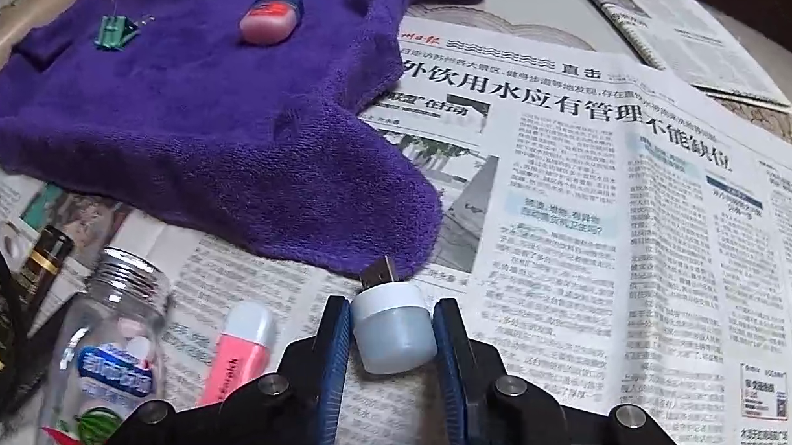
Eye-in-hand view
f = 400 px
the small white USB light grasp width: 2 cm
the small white USB light @ (392, 336) to the pink highlighter @ (239, 350) straight line: 5 cm
